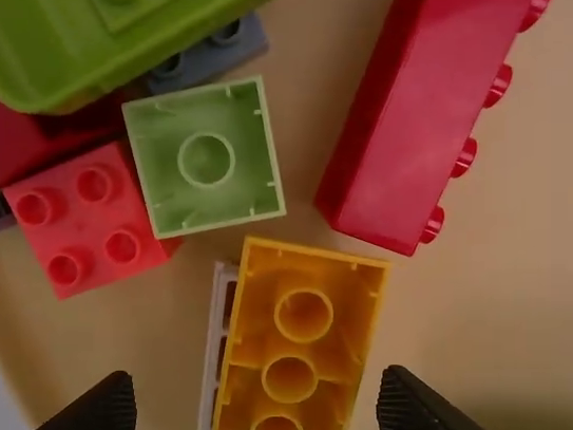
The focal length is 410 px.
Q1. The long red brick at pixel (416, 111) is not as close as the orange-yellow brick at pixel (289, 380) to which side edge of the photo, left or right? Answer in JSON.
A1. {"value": "left"}

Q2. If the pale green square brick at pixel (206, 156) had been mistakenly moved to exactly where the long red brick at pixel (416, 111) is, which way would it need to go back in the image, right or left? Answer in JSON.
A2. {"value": "left"}

